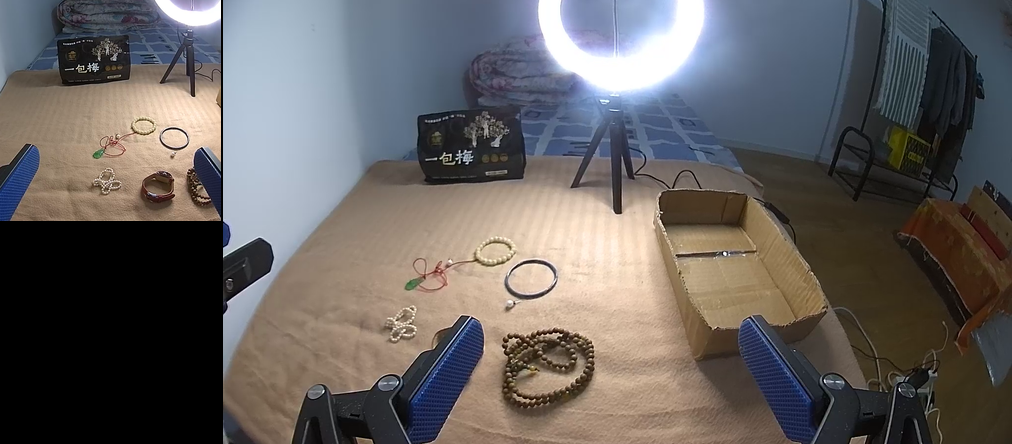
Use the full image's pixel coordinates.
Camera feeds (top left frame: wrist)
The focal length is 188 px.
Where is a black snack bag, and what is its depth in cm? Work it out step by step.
Position in the image: (95, 59)
Opposite edges: (58, 63), (130, 57)
Apparent span = √((130 − 58)² + (63 − 57)²) = 72 px
Real span ≈ 23.4 cm
Distance = focal length × real span / apparent span = 188 × 23.4 / 72 = 61.1 cm
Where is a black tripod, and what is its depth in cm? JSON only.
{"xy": [190, 29], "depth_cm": 51.4}
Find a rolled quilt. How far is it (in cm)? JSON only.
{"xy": [108, 7], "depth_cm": 115.3}
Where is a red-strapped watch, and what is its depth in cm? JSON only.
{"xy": [158, 186], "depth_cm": 30.9}
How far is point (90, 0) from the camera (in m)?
1.107
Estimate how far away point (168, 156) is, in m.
0.367
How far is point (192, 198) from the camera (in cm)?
27.9
